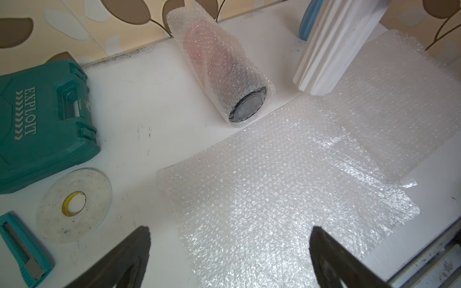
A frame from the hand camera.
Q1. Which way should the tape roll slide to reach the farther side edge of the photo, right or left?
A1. right

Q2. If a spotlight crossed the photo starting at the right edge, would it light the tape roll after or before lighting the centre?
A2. after

